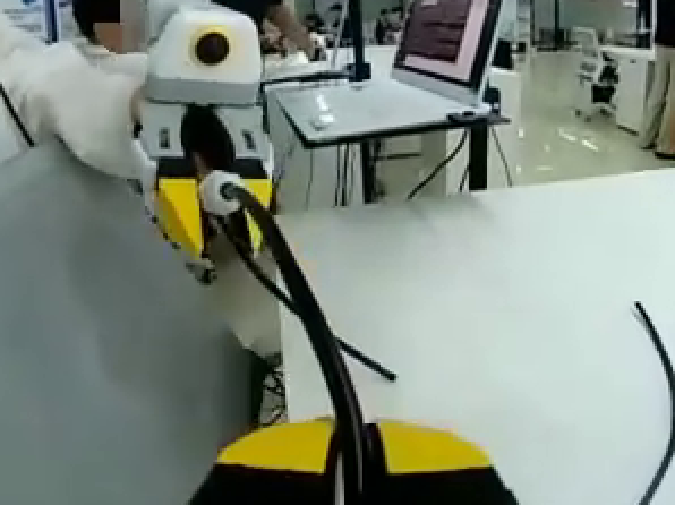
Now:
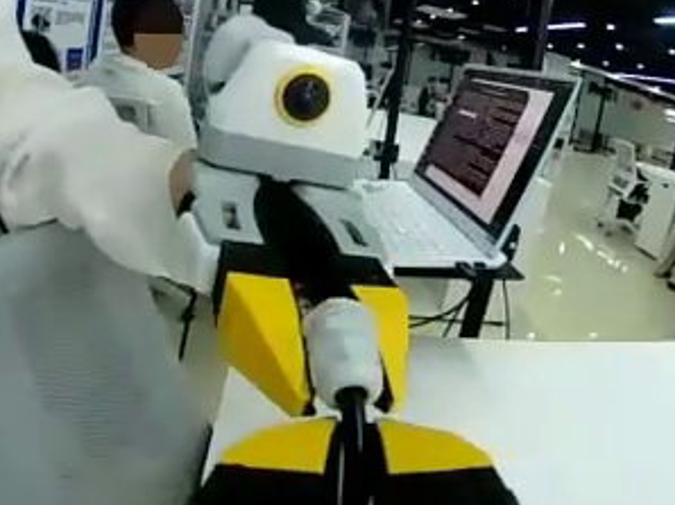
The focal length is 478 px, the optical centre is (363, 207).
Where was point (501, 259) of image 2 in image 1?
[486, 107]
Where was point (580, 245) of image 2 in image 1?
[564, 141]
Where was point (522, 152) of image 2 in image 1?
[482, 14]
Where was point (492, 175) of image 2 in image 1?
[461, 41]
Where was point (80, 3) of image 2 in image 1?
[34, 14]
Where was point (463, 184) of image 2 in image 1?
[438, 59]
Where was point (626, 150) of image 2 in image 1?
[588, 37]
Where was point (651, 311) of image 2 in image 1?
hidden
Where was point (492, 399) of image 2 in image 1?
[510, 229]
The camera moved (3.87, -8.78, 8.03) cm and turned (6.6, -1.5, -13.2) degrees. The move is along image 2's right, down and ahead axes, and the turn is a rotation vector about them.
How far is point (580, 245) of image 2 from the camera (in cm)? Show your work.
Same point in image 1: (564, 141)
Lens distortion: too large to triangulate
Depth by eye ≈ 368.7 cm
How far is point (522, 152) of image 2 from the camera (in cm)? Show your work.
Same point in image 1: (482, 14)
Lens distortion: too large to triangulate
Depth by eye ≈ 57.9 cm
